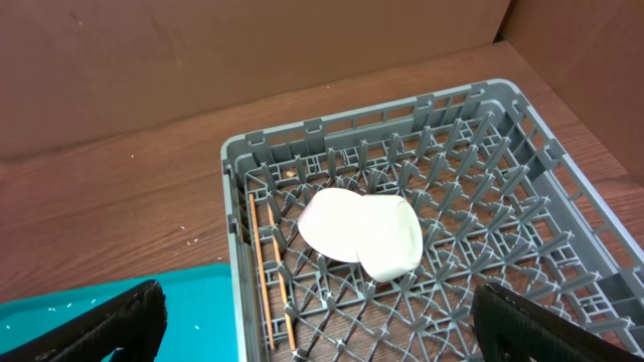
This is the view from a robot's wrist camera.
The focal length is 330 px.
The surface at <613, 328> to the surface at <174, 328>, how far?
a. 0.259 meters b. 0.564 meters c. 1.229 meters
b
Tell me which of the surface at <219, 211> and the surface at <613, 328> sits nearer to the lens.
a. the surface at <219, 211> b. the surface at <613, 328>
b
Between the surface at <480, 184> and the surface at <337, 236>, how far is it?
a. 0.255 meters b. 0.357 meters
a
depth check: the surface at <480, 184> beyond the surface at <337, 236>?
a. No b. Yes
b
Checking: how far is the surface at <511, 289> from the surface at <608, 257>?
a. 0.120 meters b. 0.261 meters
a
